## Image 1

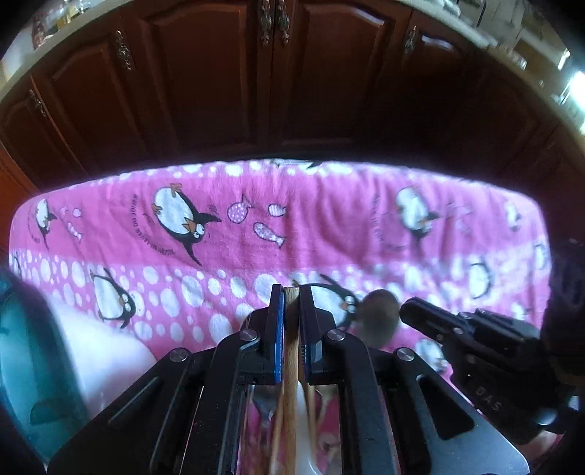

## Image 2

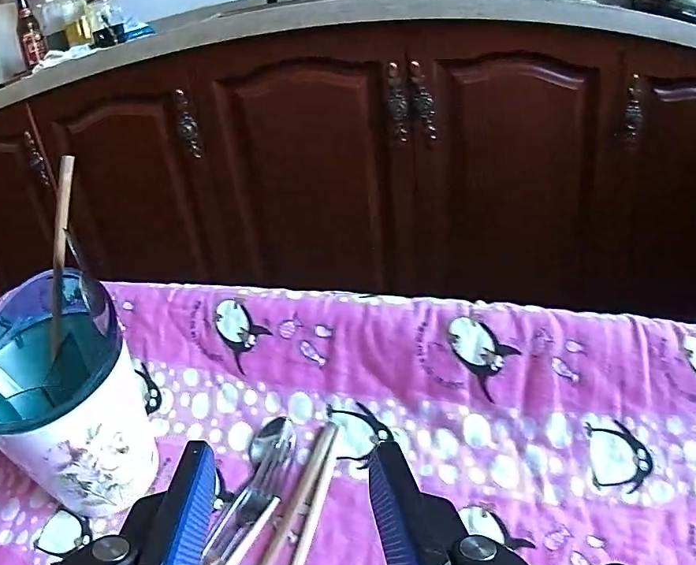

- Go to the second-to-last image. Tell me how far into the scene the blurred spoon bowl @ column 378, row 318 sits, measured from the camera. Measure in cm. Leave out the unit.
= 16.6
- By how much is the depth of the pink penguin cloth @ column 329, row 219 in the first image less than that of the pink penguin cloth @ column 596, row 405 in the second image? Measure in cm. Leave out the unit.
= 15.3
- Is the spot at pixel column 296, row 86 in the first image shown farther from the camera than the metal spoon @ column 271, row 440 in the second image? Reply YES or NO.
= YES
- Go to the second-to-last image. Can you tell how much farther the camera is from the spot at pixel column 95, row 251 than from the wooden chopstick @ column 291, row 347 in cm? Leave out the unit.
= 2.8
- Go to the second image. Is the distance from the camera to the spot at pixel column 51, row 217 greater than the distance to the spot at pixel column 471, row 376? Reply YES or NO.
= YES
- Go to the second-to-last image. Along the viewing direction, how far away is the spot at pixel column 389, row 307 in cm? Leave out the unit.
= 16.7
